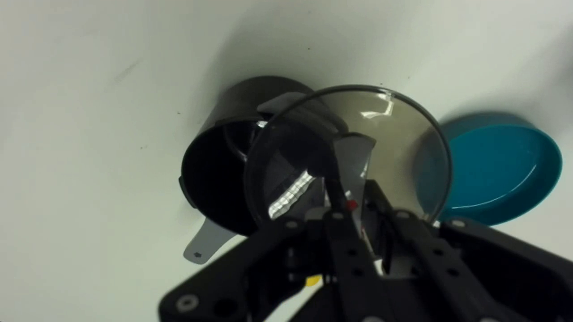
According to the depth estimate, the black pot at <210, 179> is 0.260 m from the camera.
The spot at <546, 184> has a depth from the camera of 0.294 m.
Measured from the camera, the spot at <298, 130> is 0.162 m away.
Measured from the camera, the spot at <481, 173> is 0.307 m away.
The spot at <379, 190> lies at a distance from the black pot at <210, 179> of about 0.149 m.
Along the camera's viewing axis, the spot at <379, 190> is 0.154 m out.
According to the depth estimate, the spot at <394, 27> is 0.243 m from the camera.
